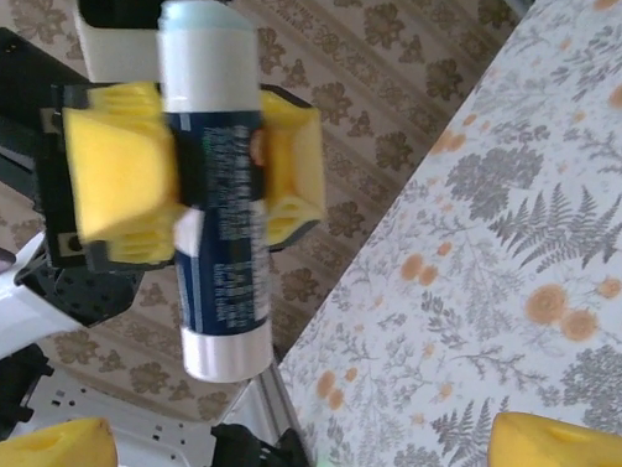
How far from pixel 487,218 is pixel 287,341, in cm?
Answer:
Straight line: 45 cm.
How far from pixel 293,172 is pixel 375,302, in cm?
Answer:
Straight line: 57 cm.
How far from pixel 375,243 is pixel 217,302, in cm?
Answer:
Straight line: 65 cm.
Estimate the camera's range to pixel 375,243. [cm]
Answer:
I'd estimate 76 cm.
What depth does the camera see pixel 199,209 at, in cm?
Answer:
Roughly 12 cm.
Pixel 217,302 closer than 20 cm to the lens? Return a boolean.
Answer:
true
